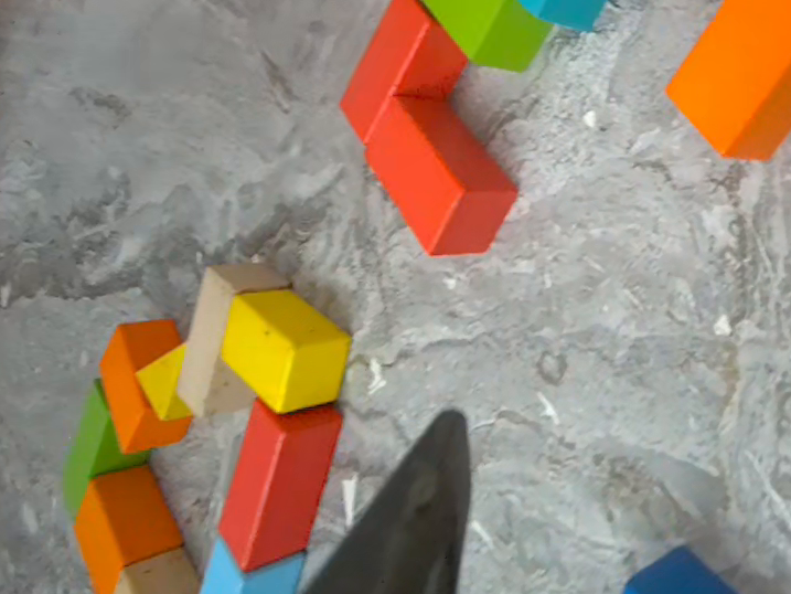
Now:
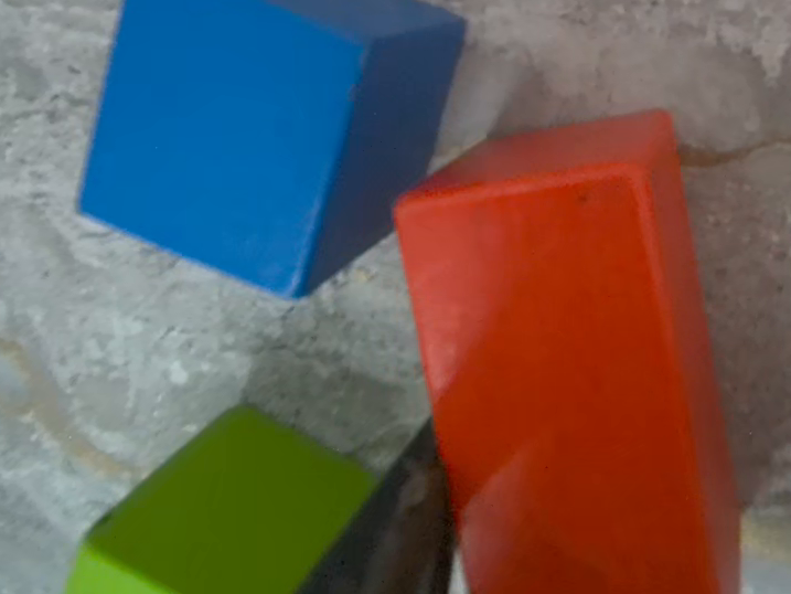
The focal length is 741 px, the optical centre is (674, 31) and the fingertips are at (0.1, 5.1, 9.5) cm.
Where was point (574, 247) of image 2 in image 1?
out of view
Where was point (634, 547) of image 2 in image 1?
out of view
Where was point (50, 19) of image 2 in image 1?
[572, 546]
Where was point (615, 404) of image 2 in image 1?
out of view
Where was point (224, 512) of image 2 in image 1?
out of view
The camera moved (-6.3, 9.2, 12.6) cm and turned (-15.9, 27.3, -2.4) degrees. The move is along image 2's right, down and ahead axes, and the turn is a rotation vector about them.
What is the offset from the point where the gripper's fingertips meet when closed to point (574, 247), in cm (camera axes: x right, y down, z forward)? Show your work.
Match in image 1: out of view, so can't triangulate
Depth by eye ≈ 7.6 cm
Right of the camera = (x − centre x) × depth ÷ focal length = (574 − 674) × 7.6 ÷ 741 = -1.0 cm
Down from the camera = (y − centre y) × depth ÷ focal length = (247 − 31) × 7.6 ÷ 741 = 2.2 cm
Offset = (right, down, depth) − fingertips = (-1.0, 2.2, 7.6) − (0.1, 5.1, 9.5) = (-1.1, -2.9, -1.9) cm
Is that point where the fingertips would close? no
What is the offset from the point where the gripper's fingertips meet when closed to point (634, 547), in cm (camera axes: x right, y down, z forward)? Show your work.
Match in image 1: out of view, so can't triangulate
Depth by eye ≈ 7.7 cm
Right of the camera ≈ -0.4 cm
Down from the camera ≈ 5.0 cm
Offset = (right, down, depth) − fingertips = (-0.4, 5.0, 7.7) − (0.1, 5.1, 9.5) = (-0.5, -0.1, -1.8) cm
Is that point where the fingertips would close? yes
